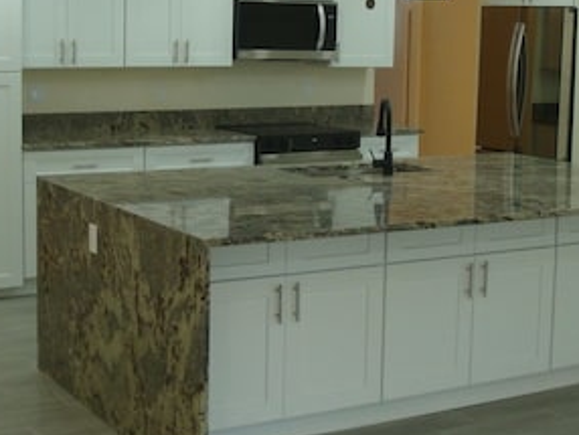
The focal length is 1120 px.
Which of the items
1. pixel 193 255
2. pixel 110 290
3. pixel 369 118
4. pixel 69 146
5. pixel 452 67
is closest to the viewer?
pixel 193 255

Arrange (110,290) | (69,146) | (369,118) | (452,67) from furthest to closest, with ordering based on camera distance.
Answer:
(452,67) > (369,118) > (69,146) > (110,290)

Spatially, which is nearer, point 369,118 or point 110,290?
point 110,290

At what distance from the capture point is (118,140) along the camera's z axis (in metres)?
6.99

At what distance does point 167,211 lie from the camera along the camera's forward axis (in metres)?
4.17

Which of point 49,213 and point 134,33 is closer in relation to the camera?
point 49,213

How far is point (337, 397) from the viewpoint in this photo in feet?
14.2

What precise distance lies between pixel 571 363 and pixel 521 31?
3642 millimetres

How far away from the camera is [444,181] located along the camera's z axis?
16.8 feet

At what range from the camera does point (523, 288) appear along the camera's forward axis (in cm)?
475

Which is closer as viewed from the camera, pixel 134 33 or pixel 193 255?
pixel 193 255

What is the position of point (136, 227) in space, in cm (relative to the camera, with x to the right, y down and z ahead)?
(-56, 4, 413)

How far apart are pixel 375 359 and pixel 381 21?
13.1 feet

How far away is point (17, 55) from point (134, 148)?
0.91 metres

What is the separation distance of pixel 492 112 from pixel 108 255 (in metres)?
4.61

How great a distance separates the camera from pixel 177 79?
7.58 m

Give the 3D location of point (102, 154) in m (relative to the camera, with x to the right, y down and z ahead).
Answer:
(-1.13, -0.38, 6.77)

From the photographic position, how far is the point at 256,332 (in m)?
4.09

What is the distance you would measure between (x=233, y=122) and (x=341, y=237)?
380cm

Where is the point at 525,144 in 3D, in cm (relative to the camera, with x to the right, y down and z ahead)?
(172, -53, 812)

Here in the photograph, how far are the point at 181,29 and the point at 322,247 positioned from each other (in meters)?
3.33

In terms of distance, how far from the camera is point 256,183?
492 centimetres

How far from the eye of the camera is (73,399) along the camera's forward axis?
4.80 m
